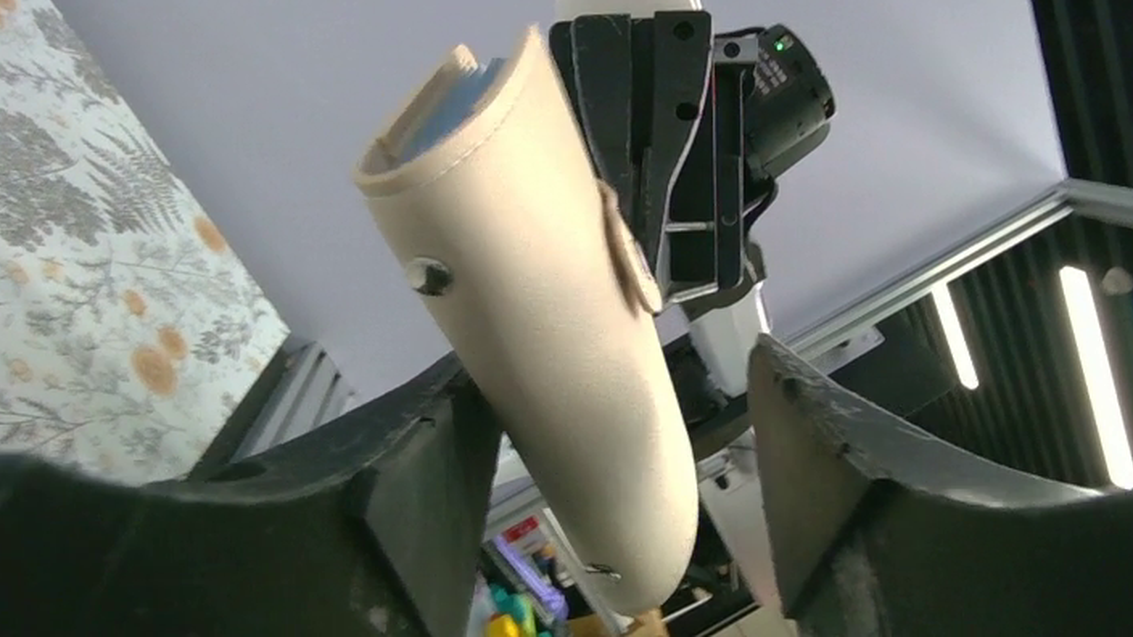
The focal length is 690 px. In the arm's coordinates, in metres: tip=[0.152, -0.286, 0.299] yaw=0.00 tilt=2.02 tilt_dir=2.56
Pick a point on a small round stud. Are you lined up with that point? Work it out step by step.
Small round stud: pixel (420, 277)
Spot straight below the gripper: below the picture
Error right in the picture ~ -0.019 m
Error up in the picture ~ -0.058 m (measured parallel to the ground, though from here the point appears above the landing spot)
Picture right, in the arm's axes = (cos(yaw), sin(yaw)) = (cos(0.00), sin(0.00)) = (1.000, 0.000)
Picture up, in the arm's axes = (-sin(yaw), cos(yaw)) = (0.000, 1.000)
Move = error right * picture right + error up * picture up = -0.019 * (1.000, 0.000) + (-0.058) * (0.000, 1.000) = (-0.019, -0.058) m
New position = tip + move = (0.152, -0.286) + (-0.019, -0.058) = (0.133, -0.344) m
Distance to move = sqrt((-0.019)**2 + (-0.058)**2) = 0.061 m
Lined up (within 0.02 m)? 0.061 >= 0.02, so no
